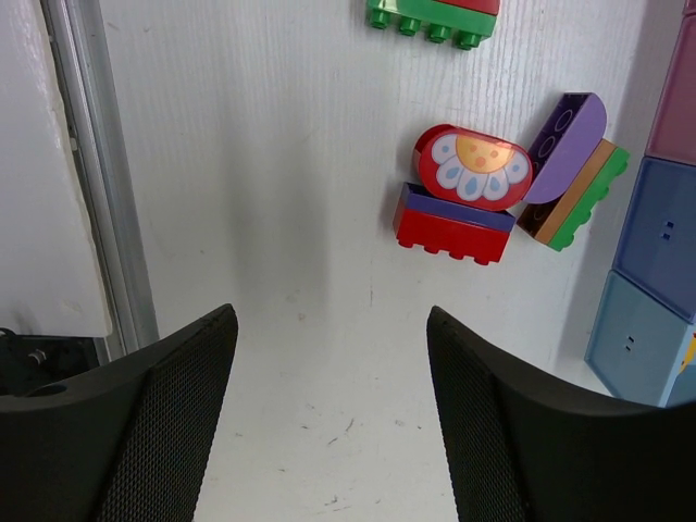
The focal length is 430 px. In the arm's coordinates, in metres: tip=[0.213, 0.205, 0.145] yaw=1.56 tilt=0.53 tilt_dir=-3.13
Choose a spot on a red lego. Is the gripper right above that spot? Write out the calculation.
Red lego: pixel (462, 239)
Going straight down, the gripper lands at: (341, 219)
Offset right in the image ≈ 0.071 m
Offset up in the image ≈ -0.003 m
Image right, in the arm's axes = (cos(yaw), sin(yaw)) = (cos(1.56), sin(1.56)) = (0.011, 1.000)
Image up, in the arm's axes = (-sin(yaw), cos(yaw)) = (-1.000, 0.011)
Move = offset right × image right + offset up × image up = 0.071 × (0.011, 1.000) + (-0.003) × (-1.000, 0.011) = (0.004, 0.071) m
Goal = tip + move = (0.213, 0.205) + (0.004, 0.071) = (0.217, 0.276) m
Distance to move = √(0.004² + 0.071²) = 0.071 m
Lined up (within 0.02 m)? 0.071 ≥ 0.02, so no
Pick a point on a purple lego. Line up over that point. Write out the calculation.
Purple lego: pixel (567, 141)
Going straight down, the gripper lands at: (341, 219)
Offset right in the image ≈ 0.121 m
Offset up in the image ≈ 0.053 m
Image right, in the arm's axes = (cos(yaw), sin(yaw)) = (cos(1.56), sin(1.56)) = (0.011, 1.000)
Image up, in the arm's axes = (-sin(yaw), cos(yaw)) = (-1.000, 0.011)
Move = offset right × image right + offset up × image up = 0.121 × (0.011, 1.000) + 0.053 × (-1.000, 0.011) = (-0.052, 0.122) m
Goal = tip + move = (0.213, 0.205) + (-0.052, 0.122) = (0.161, 0.327) m
Distance to move = √((-0.052)² + 0.122²) = 0.133 m
Lined up to begin with (within 0.02 m)? 0.133 ≥ 0.02, so no
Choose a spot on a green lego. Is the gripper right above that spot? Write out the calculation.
Green lego: pixel (614, 168)
Going straight down, the gripper lands at: (341, 219)
Offset right in the image ≈ 0.150 m
Offset up in the image ≈ 0.040 m
Image right, in the arm's axes = (cos(yaw), sin(yaw)) = (cos(1.56), sin(1.56)) = (0.011, 1.000)
Image up, in the arm's axes = (-sin(yaw), cos(yaw)) = (-1.000, 0.011)
Move = offset right × image right + offset up × image up = 0.150 × (0.011, 1.000) + 0.040 × (-1.000, 0.011) = (-0.038, 0.150) m
Goal = tip + move = (0.213, 0.205) + (-0.038, 0.150) = (0.175, 0.355) m
Distance to move = √((-0.038)² + 0.150²) = 0.155 m
Lined up (within 0.02 m)? 0.155 ≥ 0.02, so no
